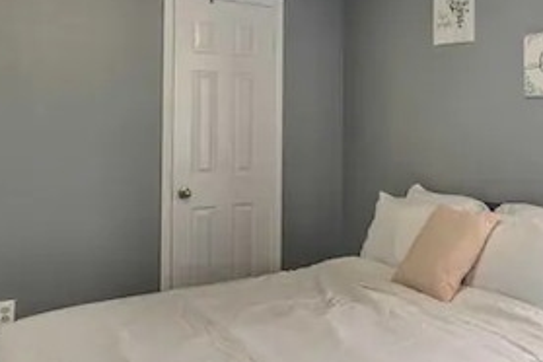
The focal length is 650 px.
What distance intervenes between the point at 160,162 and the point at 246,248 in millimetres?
720

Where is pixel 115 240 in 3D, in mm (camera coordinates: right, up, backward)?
(-796, -317, -3717)

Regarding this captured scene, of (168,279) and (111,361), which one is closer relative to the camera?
(111,361)

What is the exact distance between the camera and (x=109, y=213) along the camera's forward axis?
3.69m

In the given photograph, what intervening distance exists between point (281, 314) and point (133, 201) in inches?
58.7

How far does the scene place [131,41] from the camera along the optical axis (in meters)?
3.69

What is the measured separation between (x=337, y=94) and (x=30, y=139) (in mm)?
1817

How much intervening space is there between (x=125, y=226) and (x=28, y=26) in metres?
1.10

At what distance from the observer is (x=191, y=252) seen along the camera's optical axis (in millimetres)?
3886

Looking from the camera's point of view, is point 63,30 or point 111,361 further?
point 63,30

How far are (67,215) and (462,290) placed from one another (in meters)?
2.07

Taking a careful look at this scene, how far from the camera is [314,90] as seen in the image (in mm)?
4222

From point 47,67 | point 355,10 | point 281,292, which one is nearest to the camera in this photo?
point 281,292

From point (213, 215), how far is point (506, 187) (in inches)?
67.4

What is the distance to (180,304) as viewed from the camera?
2.71 m

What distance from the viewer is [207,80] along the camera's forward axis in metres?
3.87

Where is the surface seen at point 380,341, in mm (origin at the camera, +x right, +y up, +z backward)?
(365, -536, -2146)

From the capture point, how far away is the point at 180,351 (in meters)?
2.17

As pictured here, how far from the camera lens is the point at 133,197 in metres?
3.74

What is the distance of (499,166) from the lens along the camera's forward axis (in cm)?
314

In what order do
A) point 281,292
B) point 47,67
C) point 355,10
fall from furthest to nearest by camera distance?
point 355,10
point 47,67
point 281,292

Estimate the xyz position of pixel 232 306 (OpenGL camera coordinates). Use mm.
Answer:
(-138, -491, -2634)

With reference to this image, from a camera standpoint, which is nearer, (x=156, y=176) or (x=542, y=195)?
(x=542, y=195)
